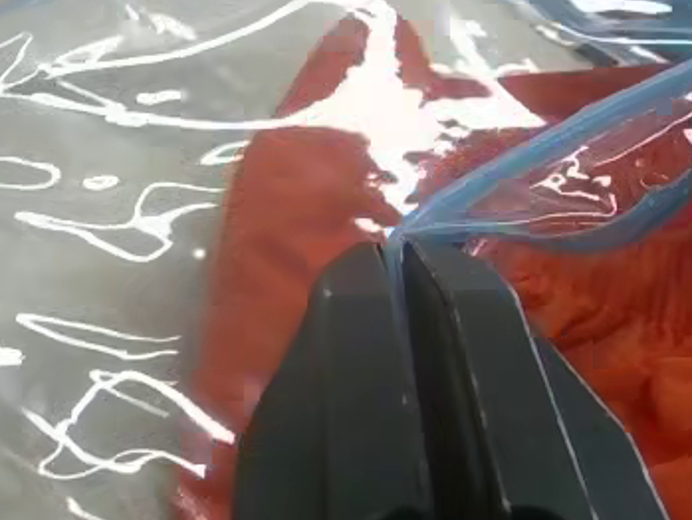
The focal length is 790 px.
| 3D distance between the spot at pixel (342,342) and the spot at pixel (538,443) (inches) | 0.7 |
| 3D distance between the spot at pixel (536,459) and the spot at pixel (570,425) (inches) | 0.2 |
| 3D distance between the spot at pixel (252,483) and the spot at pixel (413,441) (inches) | 0.5 |
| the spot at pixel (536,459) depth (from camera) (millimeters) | 62 |
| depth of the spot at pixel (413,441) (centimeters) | 6.3 |
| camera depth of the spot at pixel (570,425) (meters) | 0.065 |
